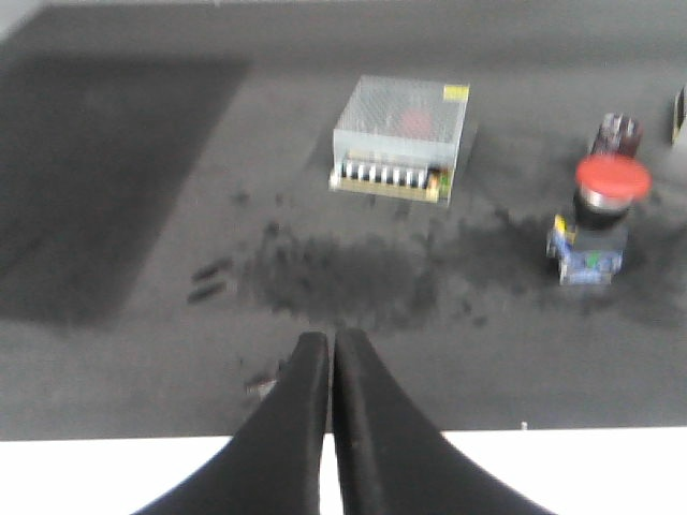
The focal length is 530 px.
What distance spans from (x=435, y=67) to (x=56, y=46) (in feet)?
1.531

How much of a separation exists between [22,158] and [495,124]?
0.427 meters

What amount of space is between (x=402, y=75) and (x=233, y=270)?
0.336 m

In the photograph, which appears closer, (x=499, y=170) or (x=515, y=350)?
(x=515, y=350)

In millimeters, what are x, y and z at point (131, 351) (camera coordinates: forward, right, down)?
(309, -114, 67)

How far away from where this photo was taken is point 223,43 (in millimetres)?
667

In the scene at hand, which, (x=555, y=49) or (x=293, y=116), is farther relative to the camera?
(x=555, y=49)

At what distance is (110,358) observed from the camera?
30.5cm

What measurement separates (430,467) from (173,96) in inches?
21.73

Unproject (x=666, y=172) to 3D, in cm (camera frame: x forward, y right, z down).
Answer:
(43.7, 27.5, -5.2)

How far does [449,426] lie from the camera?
0.883 ft

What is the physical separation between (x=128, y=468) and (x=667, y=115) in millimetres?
535

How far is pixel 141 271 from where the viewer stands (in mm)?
358

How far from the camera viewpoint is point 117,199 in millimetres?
422

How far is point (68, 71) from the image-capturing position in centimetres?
61.2

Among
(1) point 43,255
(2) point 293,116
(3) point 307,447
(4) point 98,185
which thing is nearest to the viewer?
(3) point 307,447

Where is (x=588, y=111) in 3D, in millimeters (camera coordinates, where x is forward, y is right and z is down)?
(517, 250, -121)

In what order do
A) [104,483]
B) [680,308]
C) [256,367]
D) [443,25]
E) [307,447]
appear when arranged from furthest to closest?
[443,25], [680,308], [256,367], [104,483], [307,447]

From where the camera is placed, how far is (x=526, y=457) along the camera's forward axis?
9.09 inches

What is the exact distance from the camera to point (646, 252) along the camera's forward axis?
36.5 centimetres

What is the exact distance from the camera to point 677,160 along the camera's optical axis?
449 millimetres

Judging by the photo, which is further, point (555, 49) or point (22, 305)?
point (555, 49)

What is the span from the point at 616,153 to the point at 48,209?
43.1 cm
